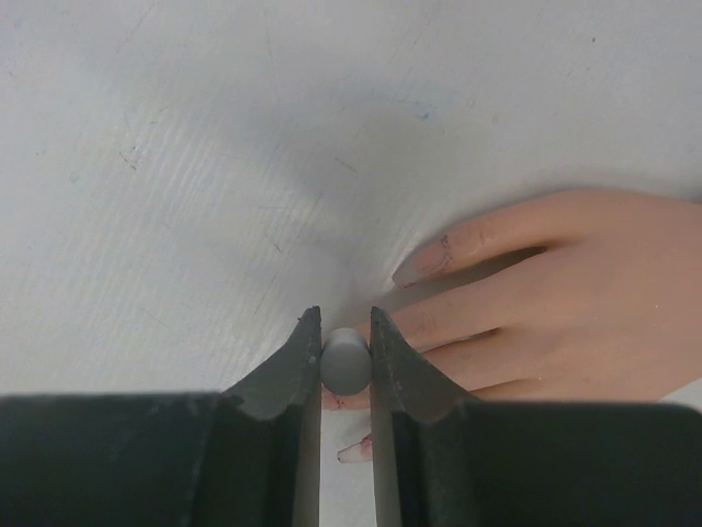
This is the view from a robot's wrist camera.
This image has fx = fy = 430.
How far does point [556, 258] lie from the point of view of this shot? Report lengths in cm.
~14.9 centimeters
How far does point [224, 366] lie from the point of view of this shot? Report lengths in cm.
~18.1 centimeters
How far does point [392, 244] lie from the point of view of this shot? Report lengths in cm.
~17.5 centimeters
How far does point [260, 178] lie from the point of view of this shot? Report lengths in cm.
~17.1 centimeters
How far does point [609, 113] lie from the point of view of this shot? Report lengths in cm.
~17.0 centimeters
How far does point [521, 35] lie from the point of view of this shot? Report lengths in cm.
~16.5 centimeters
